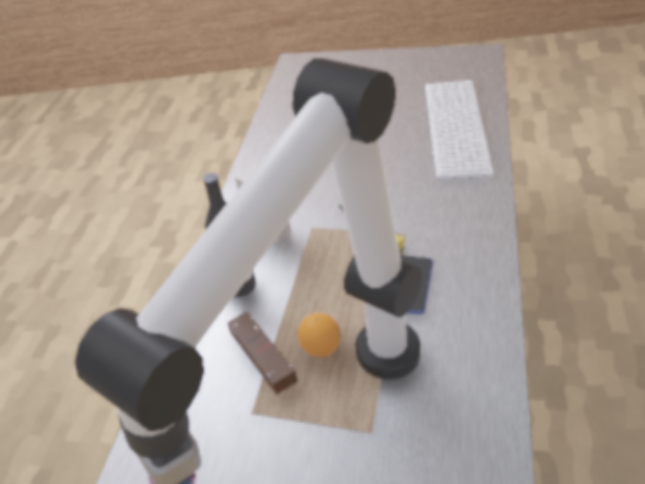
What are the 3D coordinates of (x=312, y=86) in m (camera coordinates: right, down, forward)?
(-0.013, -0.194, 0.821)

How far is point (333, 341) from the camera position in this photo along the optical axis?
49.28 inches

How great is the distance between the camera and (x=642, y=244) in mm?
2336

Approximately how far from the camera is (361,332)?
4.206 ft

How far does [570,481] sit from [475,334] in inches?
28.31

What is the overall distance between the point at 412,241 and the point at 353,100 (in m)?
0.746

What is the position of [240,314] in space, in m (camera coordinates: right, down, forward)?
(-0.168, 0.147, 1.343)

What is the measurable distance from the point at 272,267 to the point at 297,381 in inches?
12.47

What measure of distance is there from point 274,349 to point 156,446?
1.865 ft

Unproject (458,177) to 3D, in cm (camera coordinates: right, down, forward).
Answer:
(32.6, -15.7, 164.1)

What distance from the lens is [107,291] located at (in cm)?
243.6

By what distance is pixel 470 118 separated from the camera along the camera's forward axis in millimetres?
1798

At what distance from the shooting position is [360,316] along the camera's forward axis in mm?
1356

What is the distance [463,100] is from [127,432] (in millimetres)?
1429

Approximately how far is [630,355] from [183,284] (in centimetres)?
171.2

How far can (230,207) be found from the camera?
29.02 inches

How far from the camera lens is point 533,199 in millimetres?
2559

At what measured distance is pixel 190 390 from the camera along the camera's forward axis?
2.233 feet
